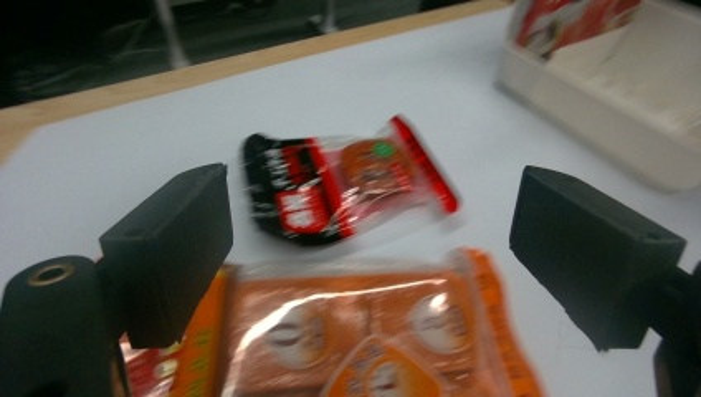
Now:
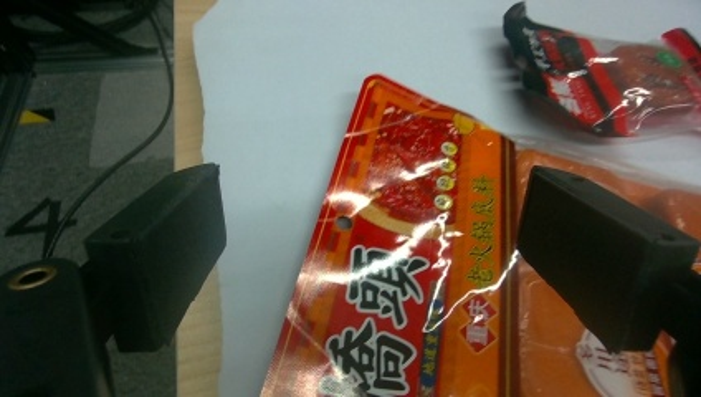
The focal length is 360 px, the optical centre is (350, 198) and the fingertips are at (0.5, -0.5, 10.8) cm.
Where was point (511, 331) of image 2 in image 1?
out of view
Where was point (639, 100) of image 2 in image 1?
[355, 198]
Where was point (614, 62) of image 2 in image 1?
[340, 164]
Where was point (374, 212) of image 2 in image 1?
out of view
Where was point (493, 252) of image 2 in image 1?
out of view
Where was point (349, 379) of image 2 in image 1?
out of view
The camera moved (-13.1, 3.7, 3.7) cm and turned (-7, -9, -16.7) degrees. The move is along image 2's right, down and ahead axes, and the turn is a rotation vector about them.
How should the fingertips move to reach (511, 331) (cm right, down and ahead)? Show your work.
In image 1: out of view, so can't triangulate
Depth by eye: about 14.1 cm
Right of the camera = (x - centre x) * depth / focal length = (511 - 350) * 14.1 / 360 = 6.3 cm
Down from the camera = (y - centre y) * depth / focal length = (331 - 198) * 14.1 / 360 = 5.2 cm
Offset = (right, down, depth) - fingertips = (6.3, 5.2, 14.1) - (0.5, -0.5, 10.8) = (5.8, 5.7, 3.3) cm
Would closing now pinch that exact spot? no
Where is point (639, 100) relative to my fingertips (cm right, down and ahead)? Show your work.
In image 1: (355, 198)
Lens distortion: small
With the camera's turn undone = (355, 198) rotated by (7, 9, 16.7) degrees = (418, 164)
Parallax in x = 418 - 639 = -221 px
Pixels from centre = 418 - 350 = 68 px
Depth = (focal length * move right - pixels from centre * move ahead) / parallax = (360 * (-13.1) - 68 * 3.7) / (-221) = (-4716 - 251.6) / (-221) = -4967.6 / (-221) = 22.5 cm
Right of the camera: about 18.3 cm
Down from the camera: about -6.3 cm
Offset = (right, down, depth) - fingertips = (18.3, -6.3, 22.5) - (0.5, -0.5, 10.8) = (17.8, -5.8, 11.7) cm
Would closing now pinch that exact spot? no
